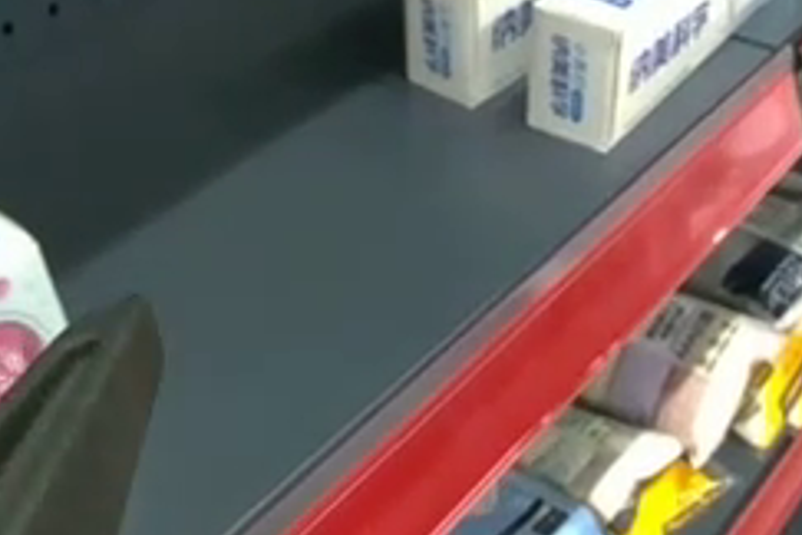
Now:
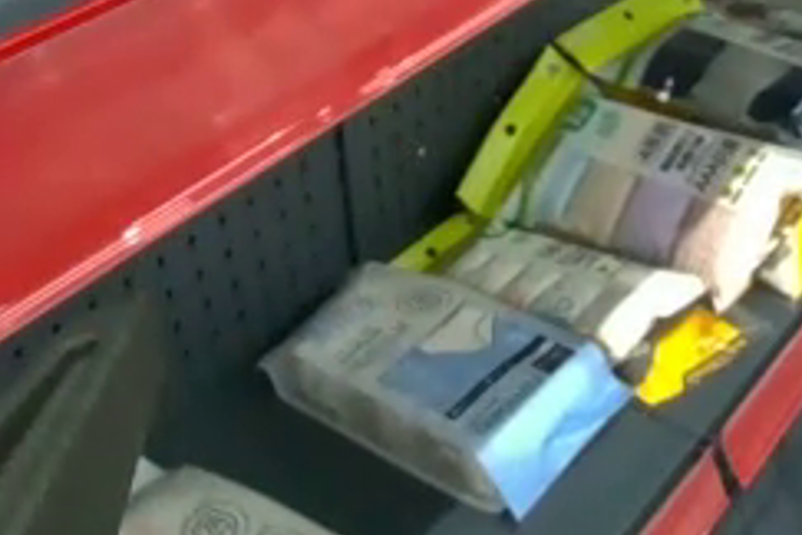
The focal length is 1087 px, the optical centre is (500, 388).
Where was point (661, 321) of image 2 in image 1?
[644, 481]
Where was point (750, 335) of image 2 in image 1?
[723, 486]
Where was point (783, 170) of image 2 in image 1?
[753, 340]
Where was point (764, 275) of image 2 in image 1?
[736, 429]
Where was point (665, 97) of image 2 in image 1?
hidden
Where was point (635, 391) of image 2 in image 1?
out of view
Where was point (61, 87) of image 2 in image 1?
out of view
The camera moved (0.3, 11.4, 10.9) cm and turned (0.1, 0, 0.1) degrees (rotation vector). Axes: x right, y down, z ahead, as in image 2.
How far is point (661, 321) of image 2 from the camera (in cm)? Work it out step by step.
In image 1: (644, 481)
Lens distortion: small
Without the rotation = (644, 481) rotated by (-0.1, 0, -0.1) degrees = (644, 483)
Parallax in y = 483 - 321 = 162 px
Pixels from centre = 483 - 388 = 95 px
Depth = (focal length * move down - pixels from centre * move ahead) / parallax = (1087 * 11.4 - 95 * 10.9) / 162 = (12391.8 - 1035.5) / 162 = 11356.3 / 162 = 70.1 cm
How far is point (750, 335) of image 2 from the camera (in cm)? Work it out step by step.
In image 1: (723, 486)
Lens distortion: small
Without the rotation = (723, 486) rotated by (-0.1, 0, -0.1) degrees = (723, 488)
Parallax in y = 488 - 335 = 153 px
Pixels from centre = 488 - 388 = 100 px
Depth = (focal length * move down - pixels from centre * move ahead) / parallax = (1087 * 11.4 - 100 * 10.9) / 153 = (12391.8 - 1090) / 153 = 11301.8 / 153 = 73.9 cm
